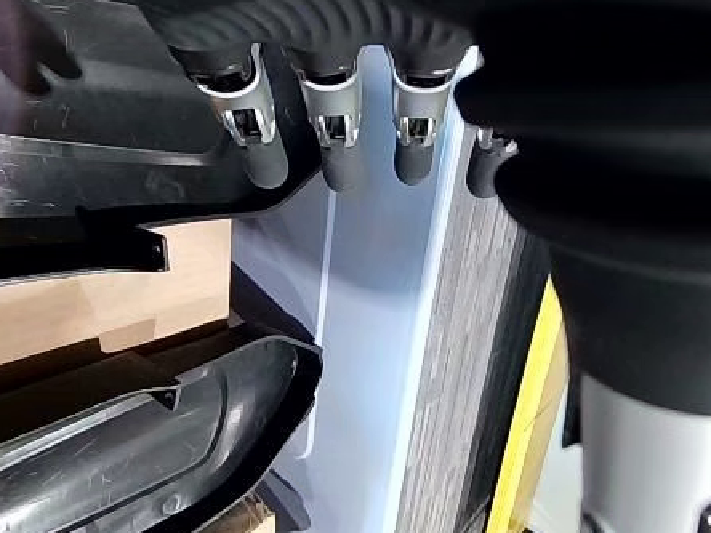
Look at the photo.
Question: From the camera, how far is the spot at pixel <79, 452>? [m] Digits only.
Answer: 0.291

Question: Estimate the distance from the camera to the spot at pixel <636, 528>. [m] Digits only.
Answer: 0.062

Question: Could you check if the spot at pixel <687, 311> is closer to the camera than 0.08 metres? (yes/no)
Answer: Yes.

